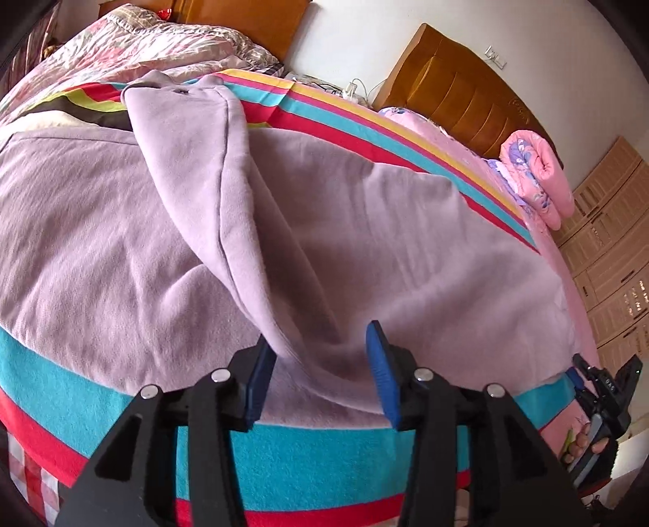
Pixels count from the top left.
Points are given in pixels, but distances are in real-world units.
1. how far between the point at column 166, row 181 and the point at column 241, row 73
36.6 centimeters
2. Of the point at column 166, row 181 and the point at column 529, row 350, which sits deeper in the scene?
The point at column 529, row 350
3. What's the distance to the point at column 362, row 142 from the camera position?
31.6 centimeters
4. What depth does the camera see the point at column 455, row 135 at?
126.4 centimeters
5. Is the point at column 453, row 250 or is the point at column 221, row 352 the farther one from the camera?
The point at column 453, row 250
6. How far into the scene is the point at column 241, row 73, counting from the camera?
33.6 centimeters
